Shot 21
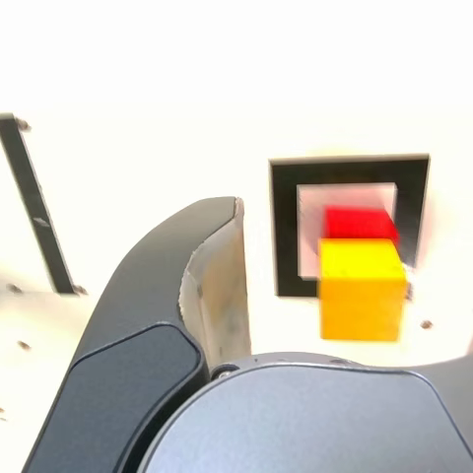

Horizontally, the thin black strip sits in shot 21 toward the left.
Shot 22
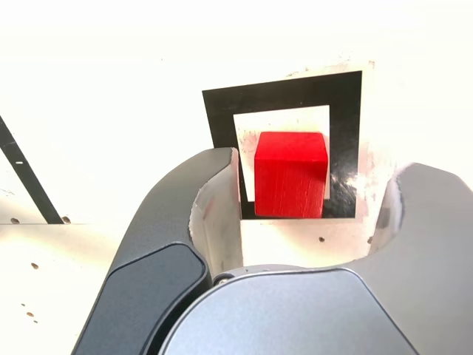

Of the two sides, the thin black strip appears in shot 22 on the left.
